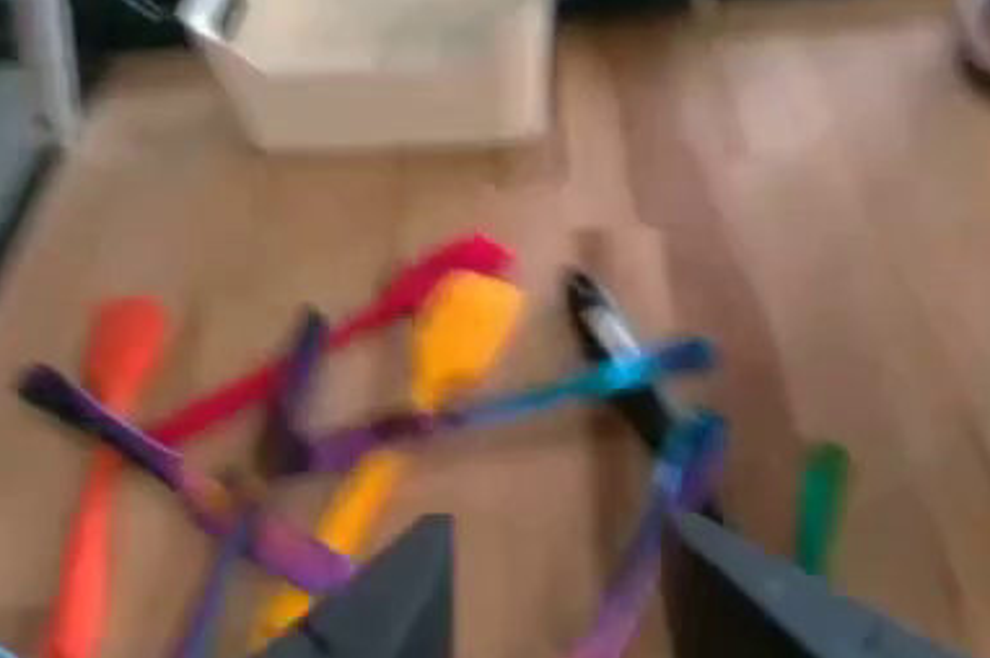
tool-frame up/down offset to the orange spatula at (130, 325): 0.06 m down.
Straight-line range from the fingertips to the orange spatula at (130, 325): 0.37 m.
